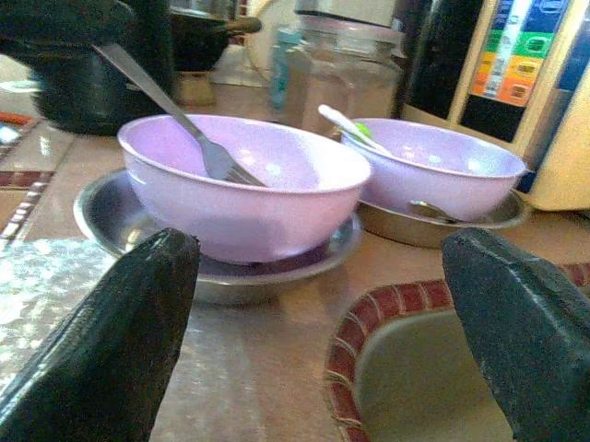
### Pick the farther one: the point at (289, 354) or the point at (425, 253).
The point at (425, 253) is further away.

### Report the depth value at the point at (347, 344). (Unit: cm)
I'd estimate 17.9 cm.

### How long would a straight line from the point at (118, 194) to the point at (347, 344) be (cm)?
It's about 15.9 cm.

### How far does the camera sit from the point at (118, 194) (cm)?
It's roughly 22.4 cm from the lens.

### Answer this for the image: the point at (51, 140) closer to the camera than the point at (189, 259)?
No.

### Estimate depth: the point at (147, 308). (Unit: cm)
I'd say 6.6 cm.

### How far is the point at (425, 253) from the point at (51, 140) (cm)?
Best guess: 37.3 cm.

